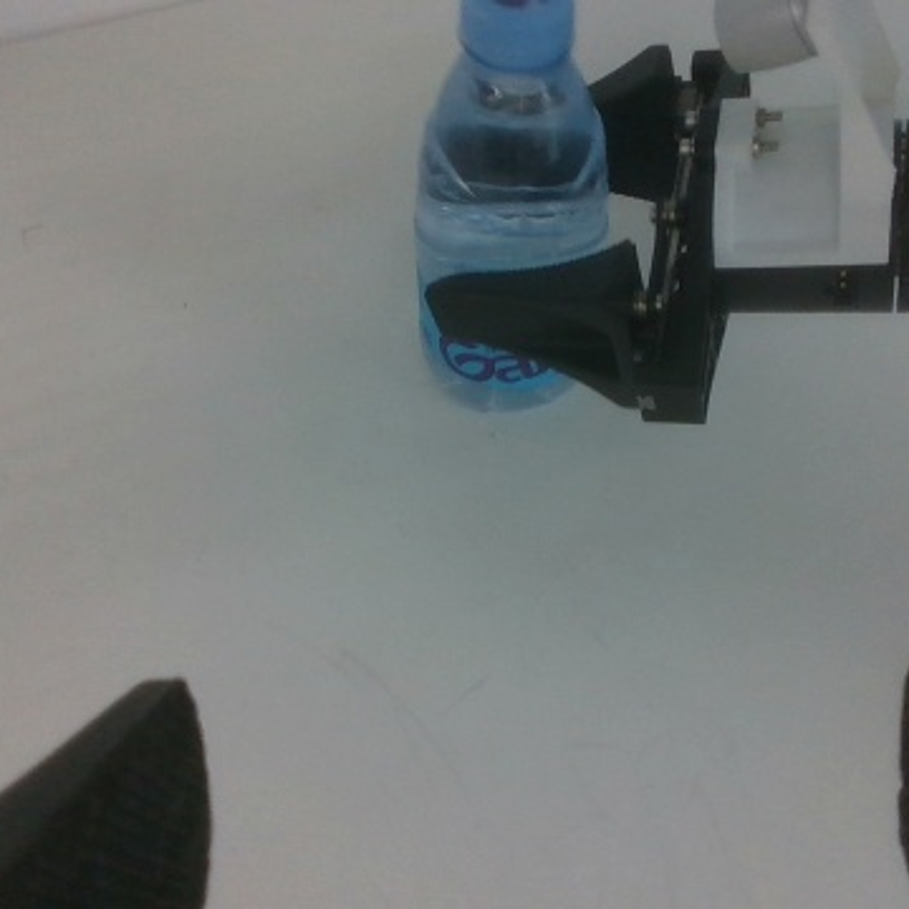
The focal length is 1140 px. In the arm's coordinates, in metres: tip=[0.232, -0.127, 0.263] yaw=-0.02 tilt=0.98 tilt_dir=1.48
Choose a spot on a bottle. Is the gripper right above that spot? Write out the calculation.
Bottle: pixel (513, 147)
Spot straight below the gripper: below the picture
Error right in the picture ≈ 0.004 m
Error up in the picture ≈ 0.220 m
Picture right, in the arm's axes = (cos(yaw), sin(yaw)) = (cos(-0.02), sin(-0.02)) = (1.000, -0.020)
Picture up, in the arm's axes = (-sin(yaw), cos(yaw)) = (0.020, 1.000)
Move = error right · picture right + error up · picture up = 0.004 · (1.000, -0.020) + 0.220 · (0.020, 1.000) = (0.008, 0.220) m
Target = tip + move = (0.232, -0.127) + (0.008, 0.220) = (0.240, 0.093) m
Length of the move = √(0.008² + 0.220²) = 0.220 m
Lined up (within 0.02 m)? 0.220 ≥ 0.02, so no
